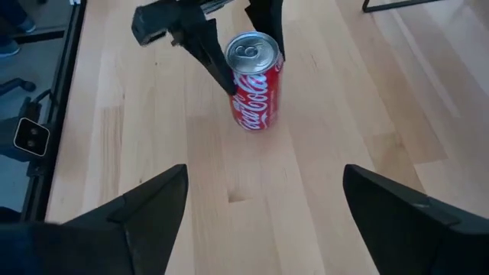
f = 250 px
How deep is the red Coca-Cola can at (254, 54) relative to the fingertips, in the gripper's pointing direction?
0.165 m
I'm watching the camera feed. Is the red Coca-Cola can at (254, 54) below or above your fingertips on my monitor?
above
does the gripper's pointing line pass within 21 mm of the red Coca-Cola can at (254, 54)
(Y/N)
N
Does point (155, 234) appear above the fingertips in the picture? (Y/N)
N
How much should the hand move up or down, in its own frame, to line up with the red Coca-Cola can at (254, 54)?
0.046 m up
